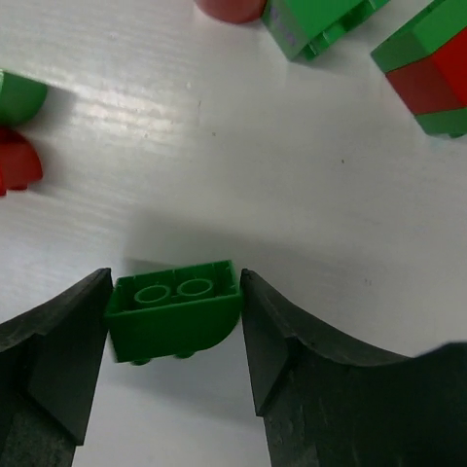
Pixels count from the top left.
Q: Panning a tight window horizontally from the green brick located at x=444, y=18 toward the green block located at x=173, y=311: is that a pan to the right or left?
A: left
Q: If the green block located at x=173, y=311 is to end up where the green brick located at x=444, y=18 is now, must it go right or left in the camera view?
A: right
